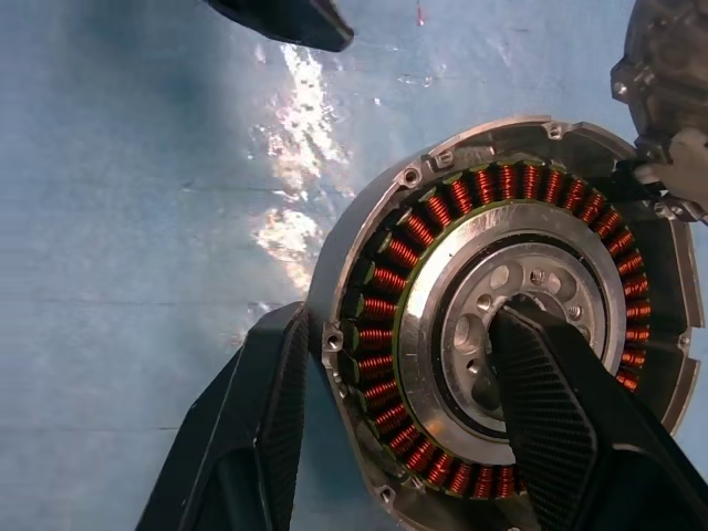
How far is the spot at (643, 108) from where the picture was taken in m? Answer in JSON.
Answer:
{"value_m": 0.086}
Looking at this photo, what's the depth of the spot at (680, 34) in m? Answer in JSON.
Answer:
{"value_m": 0.075}
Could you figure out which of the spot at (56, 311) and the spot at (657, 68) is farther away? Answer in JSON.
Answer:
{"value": "spot at (56, 311)"}
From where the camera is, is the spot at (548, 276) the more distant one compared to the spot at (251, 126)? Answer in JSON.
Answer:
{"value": false}
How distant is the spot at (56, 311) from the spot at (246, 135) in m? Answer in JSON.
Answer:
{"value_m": 0.074}
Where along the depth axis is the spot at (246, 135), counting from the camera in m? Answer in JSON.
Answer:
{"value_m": 0.137}
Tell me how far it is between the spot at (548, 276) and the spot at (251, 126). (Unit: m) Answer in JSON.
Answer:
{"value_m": 0.098}
